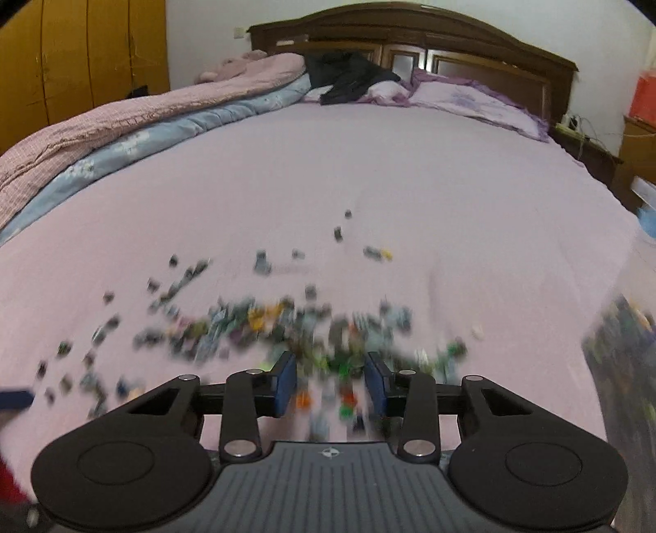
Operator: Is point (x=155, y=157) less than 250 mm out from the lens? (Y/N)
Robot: N
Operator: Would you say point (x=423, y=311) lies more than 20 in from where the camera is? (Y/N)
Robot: N
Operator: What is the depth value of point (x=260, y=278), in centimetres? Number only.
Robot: 23.8
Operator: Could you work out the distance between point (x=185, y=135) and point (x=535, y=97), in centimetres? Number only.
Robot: 178.1
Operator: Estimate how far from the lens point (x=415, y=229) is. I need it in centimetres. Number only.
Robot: 30.4
